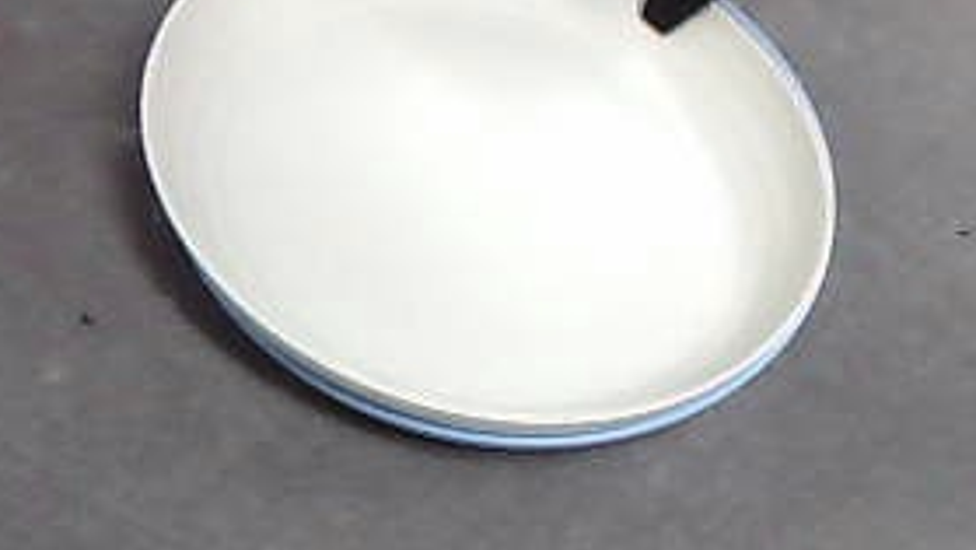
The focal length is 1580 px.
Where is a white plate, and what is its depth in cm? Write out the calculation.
Pixel: (467, 155)
Edges: (139, 106), (835, 245)
Span in the image = √((835 − 139)² + (245 − 106)²) = 710 px
True span ≈ 20.6 cm
Distance = focal length × true span / span in the image = 1580 × 20.6 / 710 = 45.8 cm
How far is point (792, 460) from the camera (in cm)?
47.7
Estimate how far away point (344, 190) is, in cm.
47.6
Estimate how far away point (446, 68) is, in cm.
51.3
